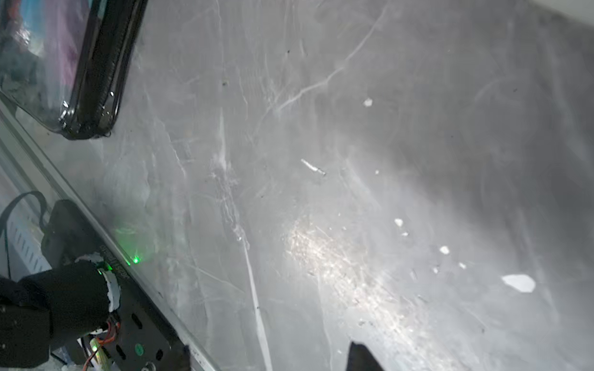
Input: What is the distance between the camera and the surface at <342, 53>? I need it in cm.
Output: 20.6 cm, roughly.
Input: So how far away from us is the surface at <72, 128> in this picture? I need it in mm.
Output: 266 mm from the camera.
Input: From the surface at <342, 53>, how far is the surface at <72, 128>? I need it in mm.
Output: About 237 mm, straight-line.
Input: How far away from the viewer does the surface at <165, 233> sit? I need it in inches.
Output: Its depth is about 10.8 in.
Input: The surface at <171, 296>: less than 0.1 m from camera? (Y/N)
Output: N
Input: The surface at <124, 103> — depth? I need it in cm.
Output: 28.6 cm from the camera.
